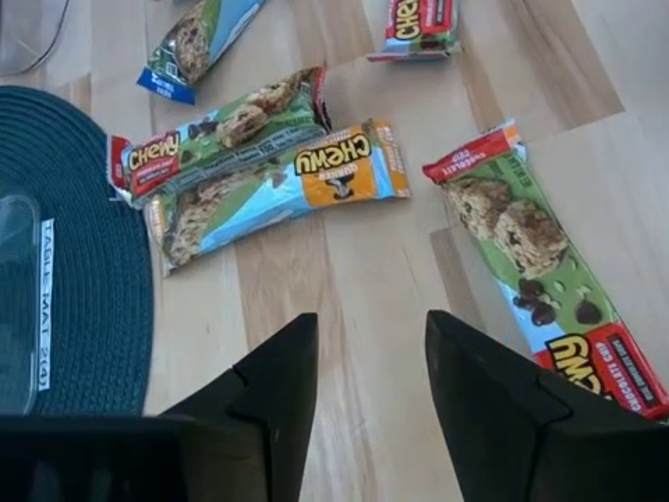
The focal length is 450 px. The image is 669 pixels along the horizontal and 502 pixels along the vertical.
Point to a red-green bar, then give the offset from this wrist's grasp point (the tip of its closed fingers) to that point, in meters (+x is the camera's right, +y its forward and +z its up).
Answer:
[533,265], offset (0.060, 0.049, 0.015)

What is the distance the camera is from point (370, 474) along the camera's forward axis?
0.171 meters

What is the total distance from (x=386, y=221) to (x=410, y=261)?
0.85 inches

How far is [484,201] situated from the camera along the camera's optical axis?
6.76 inches

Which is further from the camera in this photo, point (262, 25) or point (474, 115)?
point (262, 25)

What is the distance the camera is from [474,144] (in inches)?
7.27

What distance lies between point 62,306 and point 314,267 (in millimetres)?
145

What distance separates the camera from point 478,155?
0.596ft

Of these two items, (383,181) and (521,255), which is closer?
(521,255)

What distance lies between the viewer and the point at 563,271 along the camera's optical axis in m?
0.155

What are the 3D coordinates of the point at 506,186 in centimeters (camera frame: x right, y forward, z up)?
(6.5, 17.2, 2.5)

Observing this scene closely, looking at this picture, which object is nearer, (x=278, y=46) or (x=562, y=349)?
(x=562, y=349)

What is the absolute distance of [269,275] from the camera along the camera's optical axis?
0.209 metres

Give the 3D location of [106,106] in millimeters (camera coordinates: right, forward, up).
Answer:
(-141, 279, 90)

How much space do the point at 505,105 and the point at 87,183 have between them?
9.06 inches

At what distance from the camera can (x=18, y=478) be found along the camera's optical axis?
3.5cm

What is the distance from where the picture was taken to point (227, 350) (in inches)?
8.06

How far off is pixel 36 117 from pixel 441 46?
26.2 centimetres
